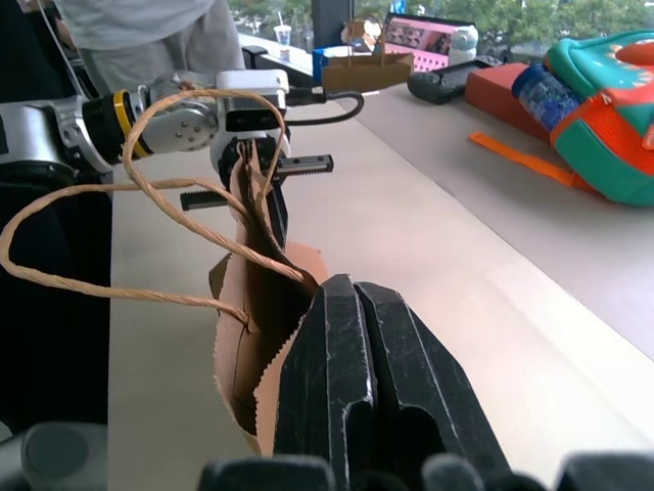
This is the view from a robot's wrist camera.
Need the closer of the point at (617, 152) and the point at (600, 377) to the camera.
point at (600, 377)
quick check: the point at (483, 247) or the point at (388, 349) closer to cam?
point at (388, 349)
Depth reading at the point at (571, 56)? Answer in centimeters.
46.4
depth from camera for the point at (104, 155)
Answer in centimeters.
35.3
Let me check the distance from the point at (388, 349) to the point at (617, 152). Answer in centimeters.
46.5
